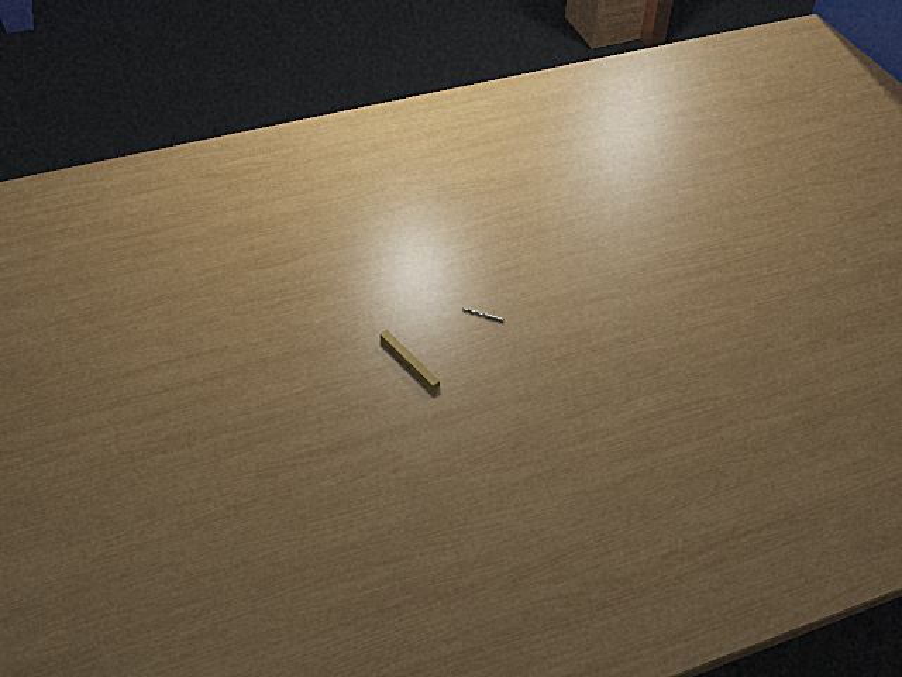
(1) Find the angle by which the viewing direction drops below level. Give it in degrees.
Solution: roughly 50 degrees
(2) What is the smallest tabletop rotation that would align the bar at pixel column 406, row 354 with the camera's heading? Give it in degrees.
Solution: roughly 40 degrees
